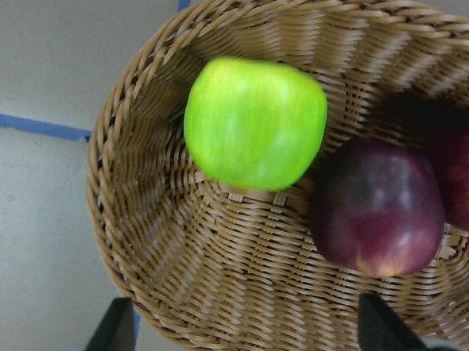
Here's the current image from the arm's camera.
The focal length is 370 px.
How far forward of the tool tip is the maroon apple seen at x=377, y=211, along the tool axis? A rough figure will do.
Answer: I'd say 2 inches.
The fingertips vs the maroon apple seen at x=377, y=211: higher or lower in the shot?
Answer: In the shot, the fingertips appear lower than the maroon apple seen at x=377, y=211.
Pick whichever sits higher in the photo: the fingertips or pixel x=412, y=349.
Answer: In the photo, the fingertips appear higher than pixel x=412, y=349.
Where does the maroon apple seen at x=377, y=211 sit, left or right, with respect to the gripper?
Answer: Right, as far as I can tell.
